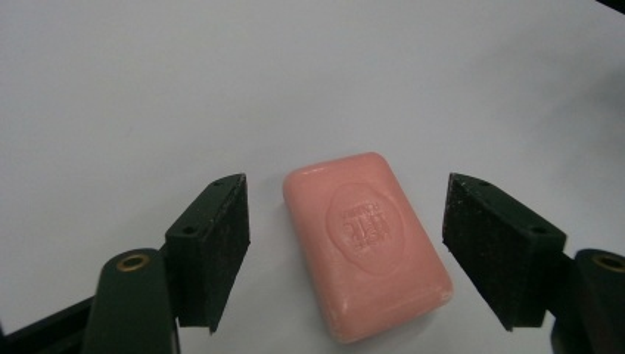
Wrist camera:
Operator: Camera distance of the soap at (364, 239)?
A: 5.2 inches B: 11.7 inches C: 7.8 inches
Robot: A: 5.2 inches
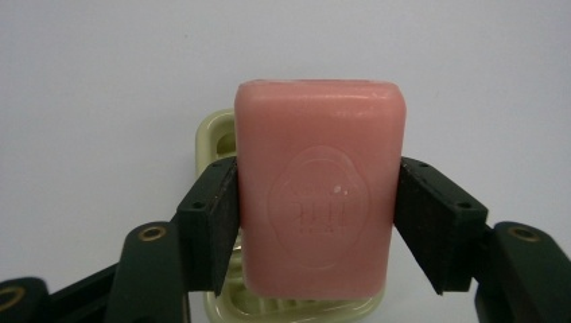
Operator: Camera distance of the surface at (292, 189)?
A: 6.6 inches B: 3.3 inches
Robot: B: 3.3 inches
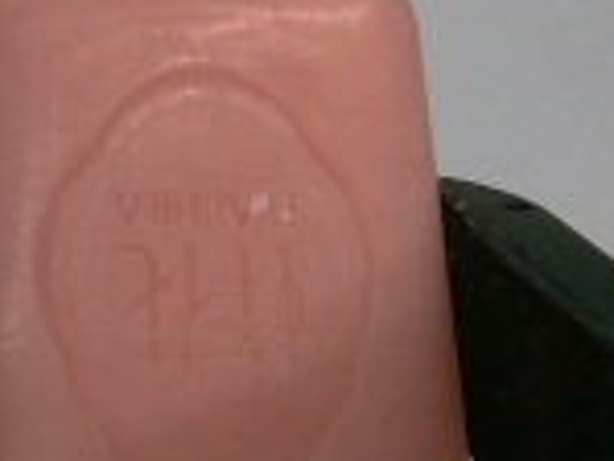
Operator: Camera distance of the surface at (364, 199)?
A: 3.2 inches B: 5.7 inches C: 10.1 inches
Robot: A: 3.2 inches
